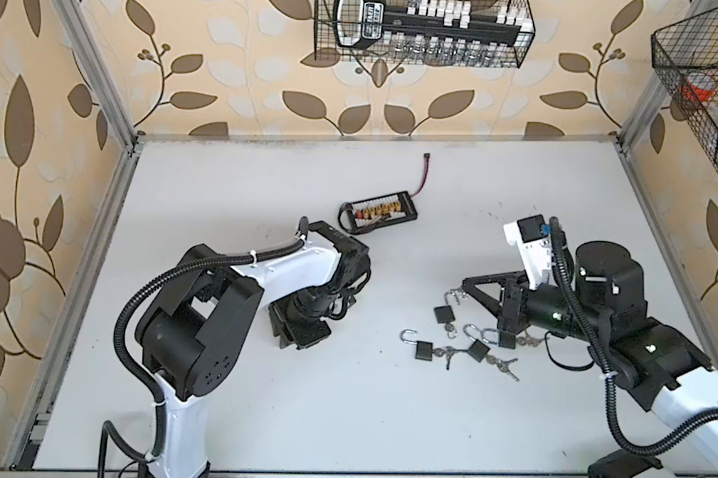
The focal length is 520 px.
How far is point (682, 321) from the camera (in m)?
0.954
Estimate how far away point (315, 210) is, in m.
1.095
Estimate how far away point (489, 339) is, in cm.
91.9
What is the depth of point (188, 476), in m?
0.637
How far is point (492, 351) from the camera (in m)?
0.902
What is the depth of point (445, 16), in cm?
83.8
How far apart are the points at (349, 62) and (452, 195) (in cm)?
36.1
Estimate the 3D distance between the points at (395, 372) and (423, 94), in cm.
60.7
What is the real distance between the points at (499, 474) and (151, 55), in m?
1.002
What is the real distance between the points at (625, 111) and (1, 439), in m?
1.370
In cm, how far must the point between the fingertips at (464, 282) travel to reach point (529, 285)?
10.4
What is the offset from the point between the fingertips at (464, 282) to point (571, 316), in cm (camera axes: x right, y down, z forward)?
10.6, 2.2, -11.0
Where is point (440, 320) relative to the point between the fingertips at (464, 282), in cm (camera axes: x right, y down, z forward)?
0.1, 10.0, 19.0
